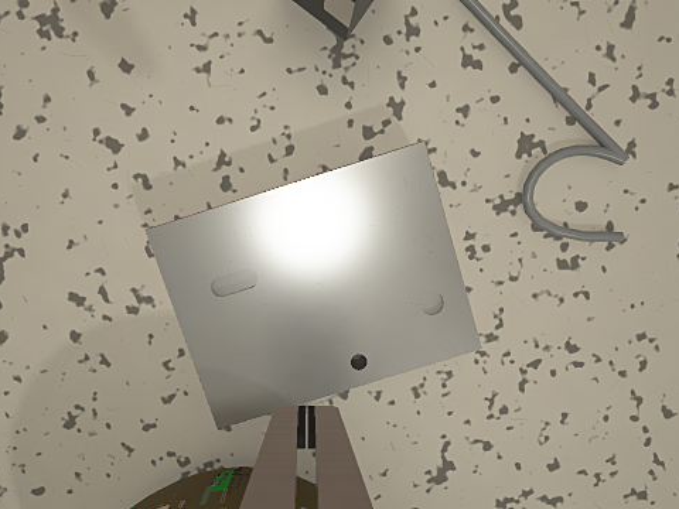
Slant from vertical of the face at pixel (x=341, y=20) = 0°
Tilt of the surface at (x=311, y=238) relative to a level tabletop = 0°
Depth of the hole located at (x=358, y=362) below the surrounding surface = 17 mm
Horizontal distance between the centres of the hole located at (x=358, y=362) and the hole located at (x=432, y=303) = 51 mm
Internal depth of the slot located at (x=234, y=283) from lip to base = 5 mm
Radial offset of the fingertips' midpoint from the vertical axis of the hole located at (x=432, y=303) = 68 mm
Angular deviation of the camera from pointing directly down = 8°
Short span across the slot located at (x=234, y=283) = 11 mm
